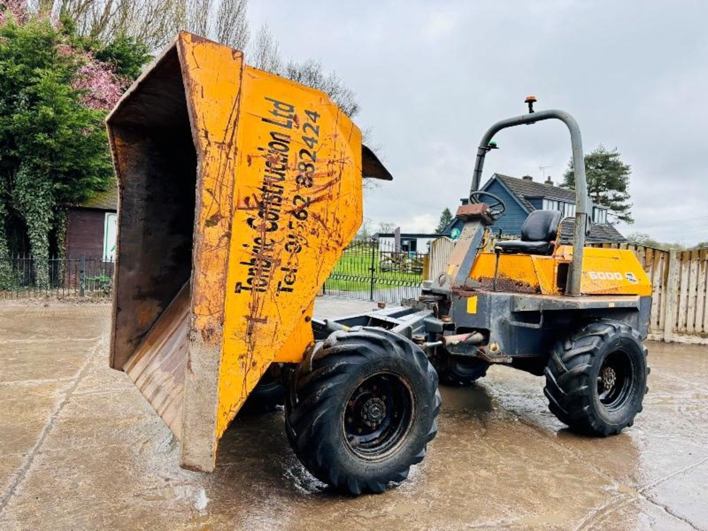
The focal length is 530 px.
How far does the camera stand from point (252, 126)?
2.81m

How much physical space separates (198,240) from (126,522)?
1.66 m

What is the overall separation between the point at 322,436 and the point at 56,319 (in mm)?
9101

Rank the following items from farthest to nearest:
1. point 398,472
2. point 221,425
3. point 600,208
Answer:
point 600,208
point 398,472
point 221,425

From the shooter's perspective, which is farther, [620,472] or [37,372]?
[37,372]

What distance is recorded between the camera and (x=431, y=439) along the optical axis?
347 centimetres

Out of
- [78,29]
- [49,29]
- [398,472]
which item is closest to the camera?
[398,472]

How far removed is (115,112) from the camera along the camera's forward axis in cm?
355

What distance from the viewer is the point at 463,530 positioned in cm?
294

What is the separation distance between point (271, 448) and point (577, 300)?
278 cm

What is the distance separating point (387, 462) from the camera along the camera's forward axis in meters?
3.27

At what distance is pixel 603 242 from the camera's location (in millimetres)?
10172

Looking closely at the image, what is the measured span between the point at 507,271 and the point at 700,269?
6.87 metres

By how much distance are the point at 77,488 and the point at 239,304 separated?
5.69 ft

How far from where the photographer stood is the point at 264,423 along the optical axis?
459cm

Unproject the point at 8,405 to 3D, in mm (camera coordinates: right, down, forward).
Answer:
(-3181, 1288, 4863)

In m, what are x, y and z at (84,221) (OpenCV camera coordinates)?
(-8.41, -1.37, 16.52)

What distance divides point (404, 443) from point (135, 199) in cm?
266

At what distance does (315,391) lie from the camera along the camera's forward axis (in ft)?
9.96

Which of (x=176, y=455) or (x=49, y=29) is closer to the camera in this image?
(x=176, y=455)

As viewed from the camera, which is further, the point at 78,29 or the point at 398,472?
the point at 78,29

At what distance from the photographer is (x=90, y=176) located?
15422mm

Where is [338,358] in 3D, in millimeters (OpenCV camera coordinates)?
(-90, 549, 3105)
